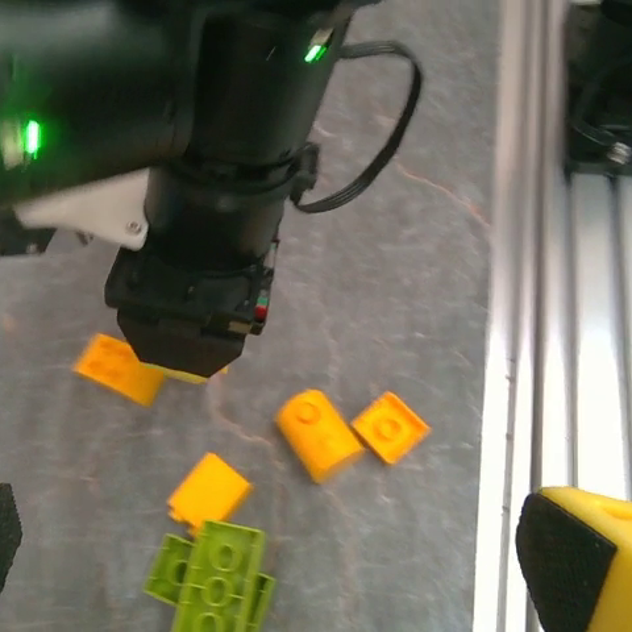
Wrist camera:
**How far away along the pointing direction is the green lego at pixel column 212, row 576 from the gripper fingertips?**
approx. 10.6cm

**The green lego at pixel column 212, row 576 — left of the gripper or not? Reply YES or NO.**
YES

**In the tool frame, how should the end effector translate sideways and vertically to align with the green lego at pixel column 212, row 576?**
2.8cm left, then 15.7cm down

